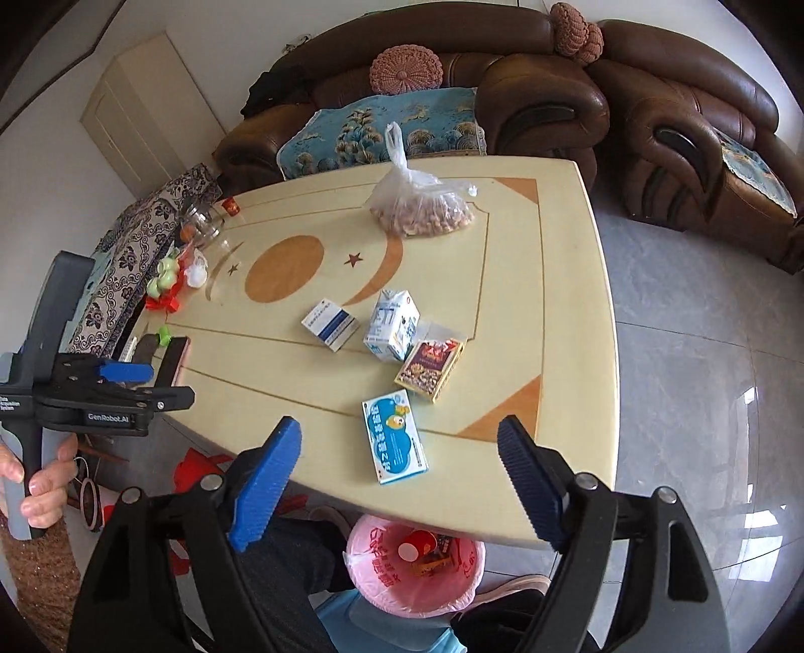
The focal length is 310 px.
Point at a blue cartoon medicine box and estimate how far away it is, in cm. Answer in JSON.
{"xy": [395, 438], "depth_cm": 36.4}
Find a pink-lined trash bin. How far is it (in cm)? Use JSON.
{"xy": [468, 588], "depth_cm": 39.8}
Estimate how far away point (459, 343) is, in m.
0.405
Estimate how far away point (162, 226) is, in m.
1.387
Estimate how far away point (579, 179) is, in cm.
53.8
